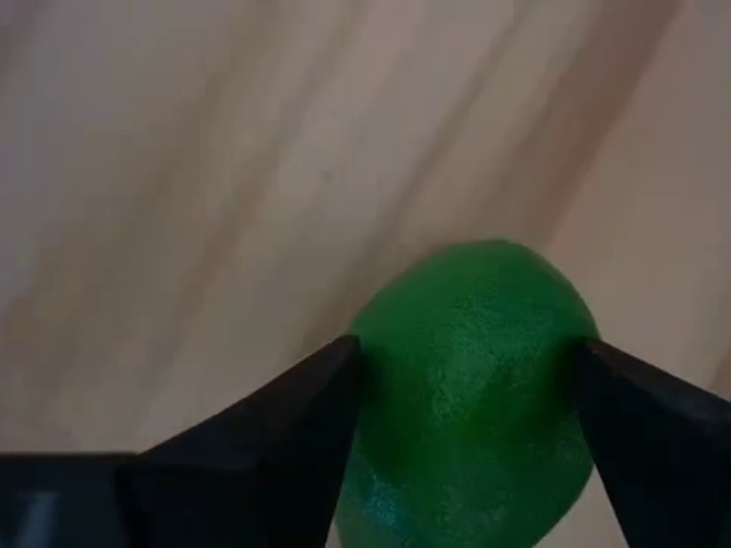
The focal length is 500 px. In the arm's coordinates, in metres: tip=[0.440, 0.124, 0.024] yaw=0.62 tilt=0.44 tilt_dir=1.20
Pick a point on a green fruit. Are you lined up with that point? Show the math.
Green fruit: at (471, 466)
Where the gripper would land: (473, 364)
Error right in the image ≈ -0.006 m
Error up in the image ≈ -0.018 m
Image right, in the arm's axes = (cos(yaw), sin(yaw)) = (cos(0.62), sin(0.62)) = (0.814, 0.581)
Image up, in the arm's axes = (-sin(yaw), cos(yaw)) = (-0.581, 0.814)
Move = error right · image right + error up · image up = -0.006 · (0.814, 0.581) + (-0.018) · (-0.581, 0.814) = (0.006, -0.018) m
New position = tip + move = (0.440, 0.124) + (0.006, -0.018) = (0.446, 0.106) m
Length of the move = √(0.006² + (-0.018)²) = 0.019 m
Lined up (within 0.02 m)? 0.019 < 0.02, so yes
